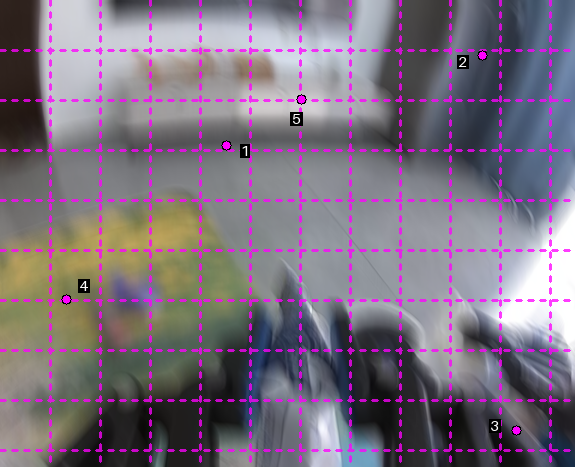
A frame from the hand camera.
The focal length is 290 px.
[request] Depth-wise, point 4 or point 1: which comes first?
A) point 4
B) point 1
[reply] A) point 4
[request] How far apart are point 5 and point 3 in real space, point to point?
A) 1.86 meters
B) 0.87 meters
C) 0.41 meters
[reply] A) 1.86 meters
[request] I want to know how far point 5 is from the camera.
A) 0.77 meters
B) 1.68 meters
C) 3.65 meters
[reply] B) 1.68 meters
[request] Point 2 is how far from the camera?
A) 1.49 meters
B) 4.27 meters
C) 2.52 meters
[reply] A) 1.49 meters
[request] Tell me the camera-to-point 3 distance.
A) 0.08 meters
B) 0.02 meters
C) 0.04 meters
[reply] C) 0.04 meters
